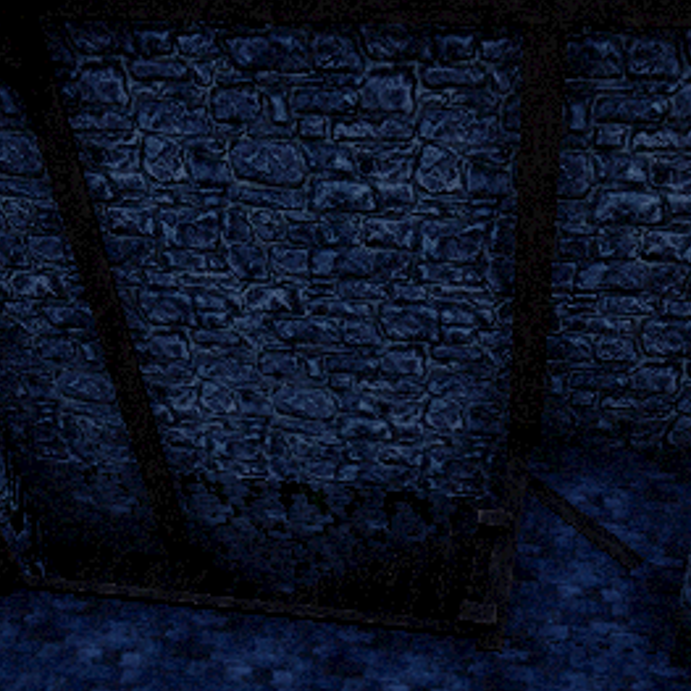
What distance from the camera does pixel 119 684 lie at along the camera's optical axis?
7622mm

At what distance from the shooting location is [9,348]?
38.8ft

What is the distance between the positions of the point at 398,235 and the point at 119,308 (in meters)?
3.67

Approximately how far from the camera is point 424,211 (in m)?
9.38

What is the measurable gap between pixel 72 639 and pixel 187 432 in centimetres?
398

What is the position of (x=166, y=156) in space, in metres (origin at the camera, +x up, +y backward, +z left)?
(1.91, -9.89, 1.85)

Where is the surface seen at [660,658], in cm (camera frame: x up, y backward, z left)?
(-290, -719, -294)

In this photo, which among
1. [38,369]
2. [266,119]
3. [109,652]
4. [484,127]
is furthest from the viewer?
[38,369]

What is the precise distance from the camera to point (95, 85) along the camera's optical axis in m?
9.73

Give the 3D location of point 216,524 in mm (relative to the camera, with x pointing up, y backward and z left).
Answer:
(-2702, -12517, 1887)

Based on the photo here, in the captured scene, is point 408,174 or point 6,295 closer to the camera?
point 408,174

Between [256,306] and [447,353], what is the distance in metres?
2.35

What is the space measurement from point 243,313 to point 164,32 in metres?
3.00

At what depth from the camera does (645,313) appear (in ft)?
30.3

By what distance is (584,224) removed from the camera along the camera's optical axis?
8.97 m

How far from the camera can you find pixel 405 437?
10864mm

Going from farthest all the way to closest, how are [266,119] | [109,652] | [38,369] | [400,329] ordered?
[38,369]
[400,329]
[266,119]
[109,652]

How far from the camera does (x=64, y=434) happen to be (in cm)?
1236

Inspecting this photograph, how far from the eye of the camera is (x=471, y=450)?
10.7 m

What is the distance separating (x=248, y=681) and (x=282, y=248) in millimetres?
4855

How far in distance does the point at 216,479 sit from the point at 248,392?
1661 millimetres

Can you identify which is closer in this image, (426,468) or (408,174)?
(408,174)

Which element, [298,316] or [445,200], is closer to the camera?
[445,200]
